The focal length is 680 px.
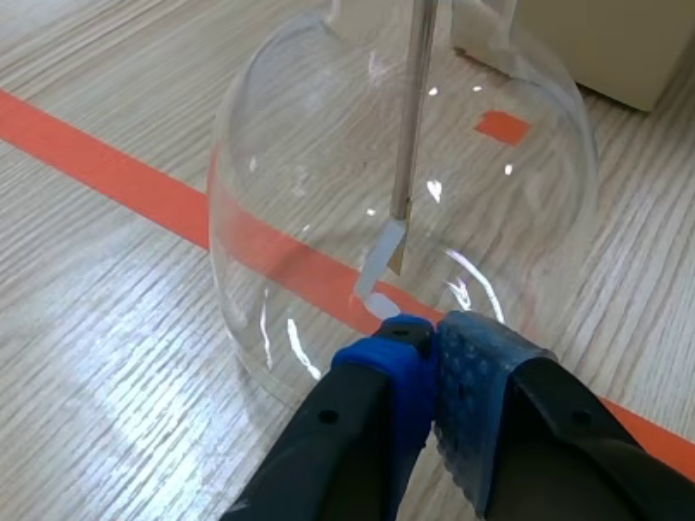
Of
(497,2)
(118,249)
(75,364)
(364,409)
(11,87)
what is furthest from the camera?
(11,87)

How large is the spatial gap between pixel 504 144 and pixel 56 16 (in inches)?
9.72

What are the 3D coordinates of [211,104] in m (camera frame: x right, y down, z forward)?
(-0.053, -0.061, 0.275)

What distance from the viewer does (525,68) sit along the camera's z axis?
0.130m

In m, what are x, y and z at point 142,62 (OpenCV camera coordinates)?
(-0.084, -0.081, 0.290)

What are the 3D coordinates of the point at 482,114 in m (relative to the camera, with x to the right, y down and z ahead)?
(0.026, -0.028, 0.132)

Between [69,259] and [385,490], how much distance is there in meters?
0.151

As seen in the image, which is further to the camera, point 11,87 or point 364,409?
point 11,87

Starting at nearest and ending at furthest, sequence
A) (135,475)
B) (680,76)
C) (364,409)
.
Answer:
(364,409) → (135,475) → (680,76)

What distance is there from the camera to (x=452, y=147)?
132mm

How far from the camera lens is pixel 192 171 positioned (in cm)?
24.8

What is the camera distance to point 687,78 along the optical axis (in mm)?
309

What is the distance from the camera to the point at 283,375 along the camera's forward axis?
188 mm

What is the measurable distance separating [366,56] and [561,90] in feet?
0.157

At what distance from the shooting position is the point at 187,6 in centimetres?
32.0

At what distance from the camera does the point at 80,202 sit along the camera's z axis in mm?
235

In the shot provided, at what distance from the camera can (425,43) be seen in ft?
0.383

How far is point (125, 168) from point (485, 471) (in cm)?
18.7

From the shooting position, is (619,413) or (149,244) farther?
(149,244)

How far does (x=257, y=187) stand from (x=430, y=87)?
1.63 inches

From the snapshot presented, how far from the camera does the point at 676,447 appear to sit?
0.601ft

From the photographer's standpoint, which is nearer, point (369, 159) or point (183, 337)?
point (369, 159)

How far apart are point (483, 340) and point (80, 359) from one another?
0.131 meters
